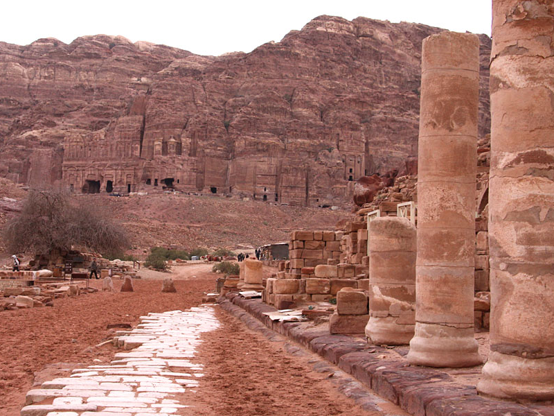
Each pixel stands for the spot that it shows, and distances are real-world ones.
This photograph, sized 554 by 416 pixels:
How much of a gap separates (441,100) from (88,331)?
8237mm

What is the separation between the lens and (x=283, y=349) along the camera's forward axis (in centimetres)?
1109

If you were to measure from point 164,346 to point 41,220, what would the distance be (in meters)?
27.3

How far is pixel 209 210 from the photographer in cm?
7760

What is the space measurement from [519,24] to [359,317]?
558 centimetres

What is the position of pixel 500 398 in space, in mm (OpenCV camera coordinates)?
(1870, 1593, 5908)

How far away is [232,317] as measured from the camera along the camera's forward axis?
17196 millimetres

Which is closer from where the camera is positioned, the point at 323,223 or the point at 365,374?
the point at 365,374

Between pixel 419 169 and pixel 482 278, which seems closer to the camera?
pixel 419 169

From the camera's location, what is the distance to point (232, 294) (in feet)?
69.7

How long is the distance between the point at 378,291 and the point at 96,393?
4.27 meters

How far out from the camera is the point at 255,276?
70.2 ft

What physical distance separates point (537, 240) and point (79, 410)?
431 centimetres

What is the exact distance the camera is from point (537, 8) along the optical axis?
6.27 metres

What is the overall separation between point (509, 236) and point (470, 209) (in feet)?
6.30

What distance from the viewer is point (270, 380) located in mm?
8477

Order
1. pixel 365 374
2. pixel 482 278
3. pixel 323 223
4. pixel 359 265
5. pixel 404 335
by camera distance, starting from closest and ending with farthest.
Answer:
pixel 365 374 → pixel 404 335 → pixel 482 278 → pixel 359 265 → pixel 323 223

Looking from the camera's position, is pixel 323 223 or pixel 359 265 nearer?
pixel 359 265

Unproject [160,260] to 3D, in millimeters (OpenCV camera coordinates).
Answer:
(-7138, 3200, 42218)

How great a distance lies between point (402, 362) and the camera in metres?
7.94

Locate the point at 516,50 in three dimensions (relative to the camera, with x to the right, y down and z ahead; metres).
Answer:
(2.16, -1.42, 6.32)

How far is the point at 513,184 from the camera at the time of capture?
20.3 feet

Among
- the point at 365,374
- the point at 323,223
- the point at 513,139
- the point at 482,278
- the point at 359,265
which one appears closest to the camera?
the point at 513,139
